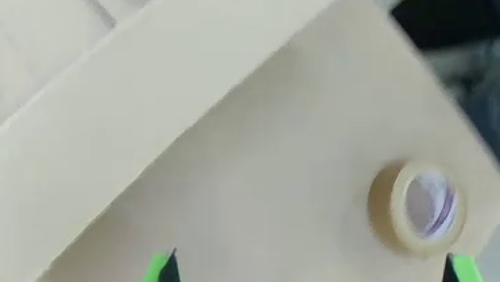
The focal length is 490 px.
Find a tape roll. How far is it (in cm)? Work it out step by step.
Pixel: (417, 204)
Endpoints: (417, 162), (417, 254)
Apparent size = 254 - 162 = 92 px
True size ≈ 10.3 cm
Distance from the camera = focal length × true size / apparent size = 490 × 10.3 / 92 = 54.9 cm
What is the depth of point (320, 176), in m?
0.54
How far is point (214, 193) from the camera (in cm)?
49.2
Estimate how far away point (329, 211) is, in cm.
53.7
